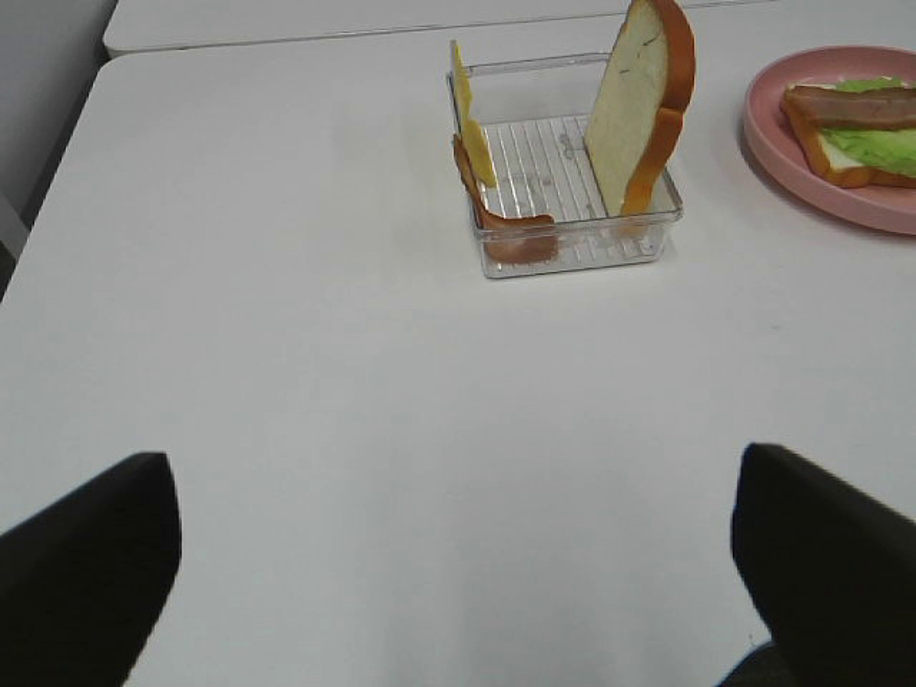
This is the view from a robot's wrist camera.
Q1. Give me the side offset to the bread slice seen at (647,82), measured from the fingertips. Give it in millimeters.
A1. right 125

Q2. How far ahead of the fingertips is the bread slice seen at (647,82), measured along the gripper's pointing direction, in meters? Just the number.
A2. 0.362

